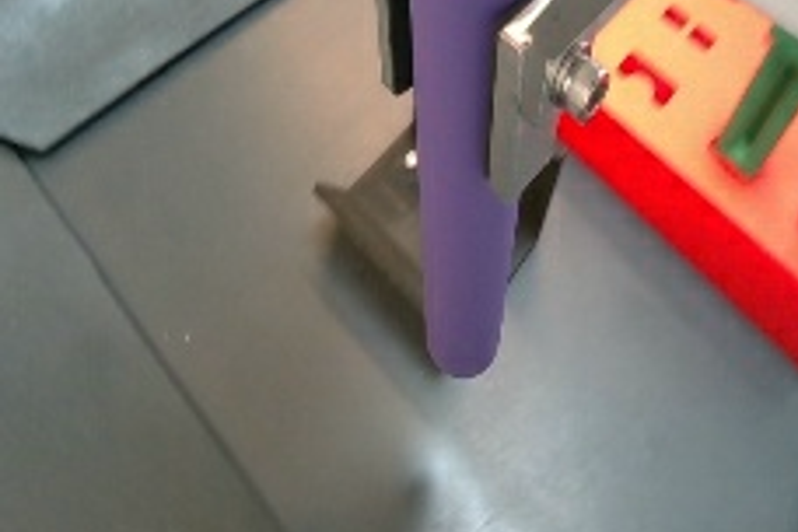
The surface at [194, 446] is 21 mm above the table.
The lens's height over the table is 326 mm.
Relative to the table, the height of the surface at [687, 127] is 50 mm.
